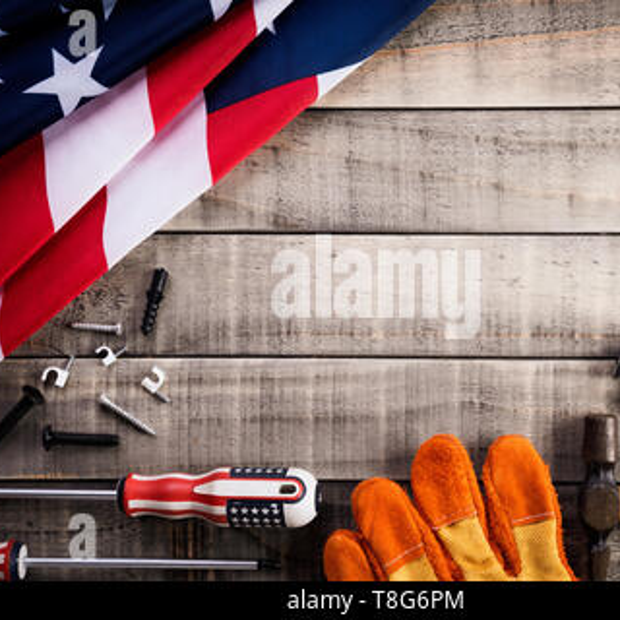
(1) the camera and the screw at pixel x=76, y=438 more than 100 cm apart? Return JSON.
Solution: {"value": false}
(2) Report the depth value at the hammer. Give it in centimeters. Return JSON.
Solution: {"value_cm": 49.8}
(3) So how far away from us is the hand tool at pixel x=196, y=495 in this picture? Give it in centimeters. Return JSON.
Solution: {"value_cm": 49.9}
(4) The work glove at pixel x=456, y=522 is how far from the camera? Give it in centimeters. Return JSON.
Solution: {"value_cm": 49.9}
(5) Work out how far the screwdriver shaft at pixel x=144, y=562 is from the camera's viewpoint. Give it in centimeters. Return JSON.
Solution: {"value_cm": 51.5}
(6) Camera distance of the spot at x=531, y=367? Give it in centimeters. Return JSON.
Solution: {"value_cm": 52.3}
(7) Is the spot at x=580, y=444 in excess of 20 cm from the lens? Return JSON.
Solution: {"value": true}
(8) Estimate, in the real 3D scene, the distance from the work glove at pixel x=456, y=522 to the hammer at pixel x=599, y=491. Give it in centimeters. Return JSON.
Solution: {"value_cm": 8.0}
